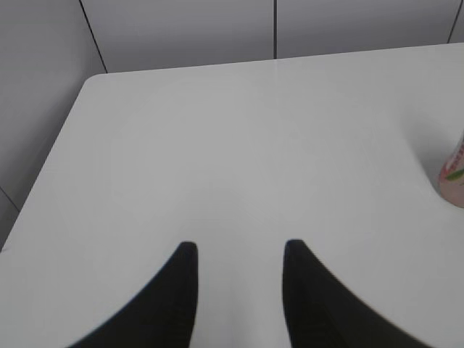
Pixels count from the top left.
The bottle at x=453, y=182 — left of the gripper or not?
No.
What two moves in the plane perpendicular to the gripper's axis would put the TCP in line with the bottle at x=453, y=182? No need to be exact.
It's 261 mm right and 102 mm down.
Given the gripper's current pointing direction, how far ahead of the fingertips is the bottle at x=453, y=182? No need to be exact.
298 mm along the approach axis.
